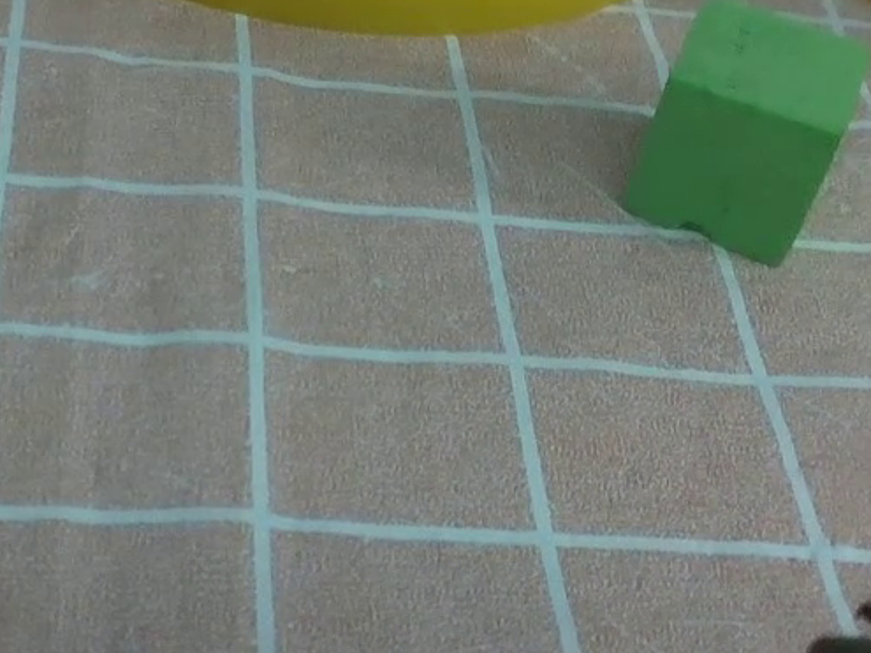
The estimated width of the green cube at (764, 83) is 0.034 metres.
